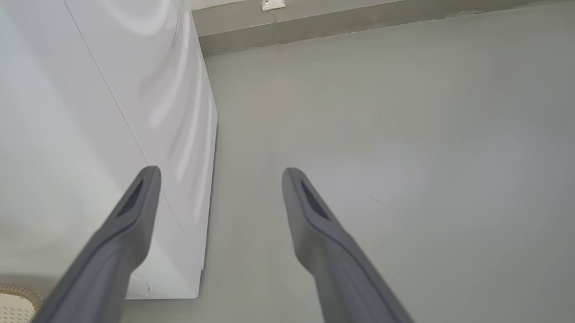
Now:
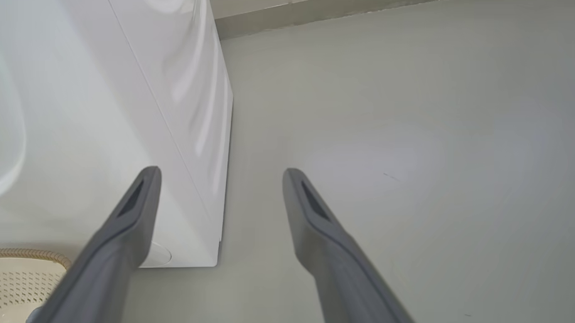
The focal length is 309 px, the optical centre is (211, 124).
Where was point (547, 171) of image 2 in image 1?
[533, 194]
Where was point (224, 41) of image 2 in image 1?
[208, 58]
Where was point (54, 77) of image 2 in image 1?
[14, 106]
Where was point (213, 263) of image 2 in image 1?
[194, 294]
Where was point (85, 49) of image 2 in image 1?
[45, 77]
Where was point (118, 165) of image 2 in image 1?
[88, 198]
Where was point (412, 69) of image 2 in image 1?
[397, 90]
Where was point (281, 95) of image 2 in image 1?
[266, 114]
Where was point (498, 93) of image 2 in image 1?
[481, 114]
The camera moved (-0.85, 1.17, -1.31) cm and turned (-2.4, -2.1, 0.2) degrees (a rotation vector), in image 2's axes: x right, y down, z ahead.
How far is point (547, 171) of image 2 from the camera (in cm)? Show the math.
In image 1: (533, 194)
Lens distortion: too large to triangulate
Depth by eye: about 35.8 cm
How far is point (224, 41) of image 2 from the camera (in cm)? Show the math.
In image 1: (208, 58)
Lens distortion: small
Corrected for the turn = (208, 58) rotated by (2.4, 2.1, -0.2) degrees = (219, 44)
Disparity in x = 219 - 224 = -5 px, too small to triangulate
Depth by eye: about 74.4 cm
